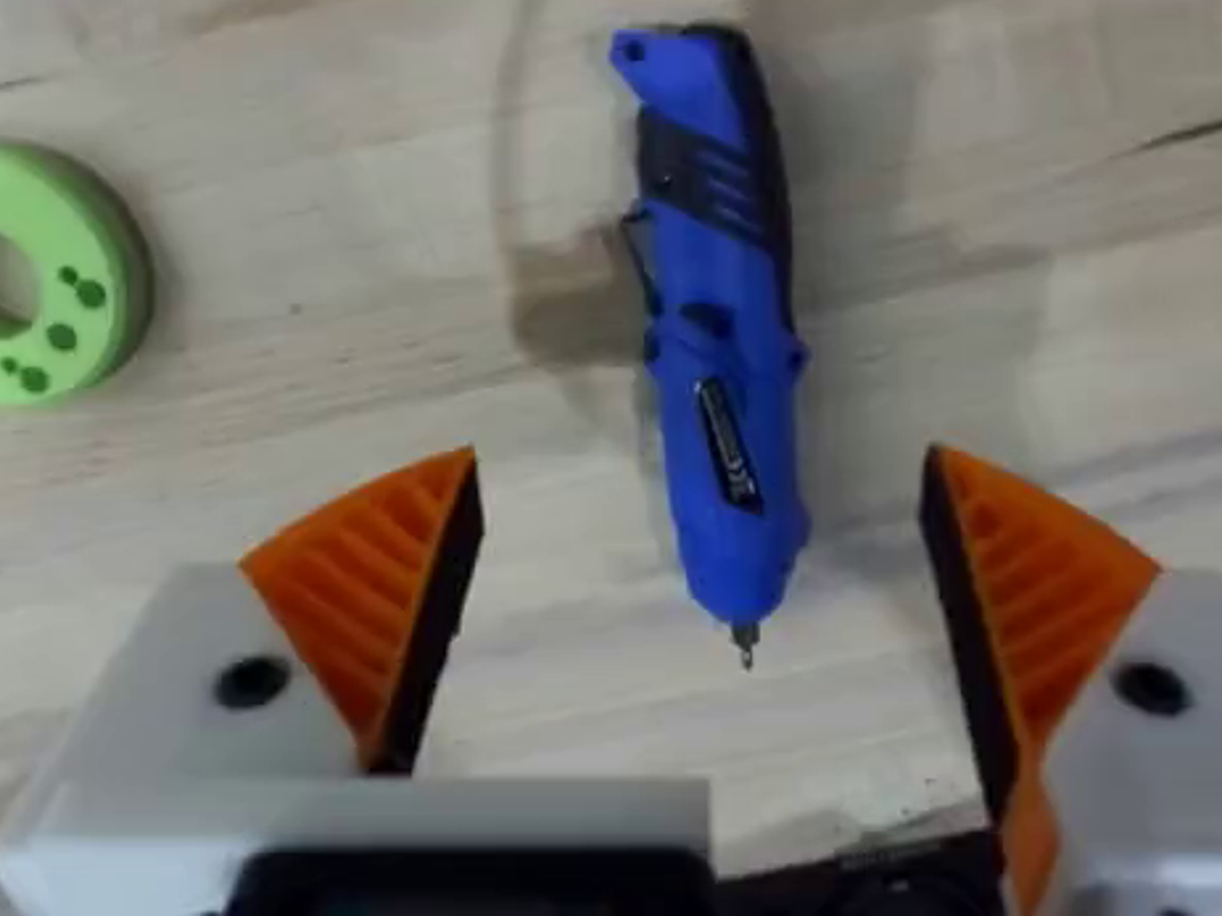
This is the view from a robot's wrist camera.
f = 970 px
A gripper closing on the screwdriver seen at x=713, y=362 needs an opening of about 5.0 cm.
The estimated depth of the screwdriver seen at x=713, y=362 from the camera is 31.0 cm.
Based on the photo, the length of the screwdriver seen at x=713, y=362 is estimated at 21.5 cm.
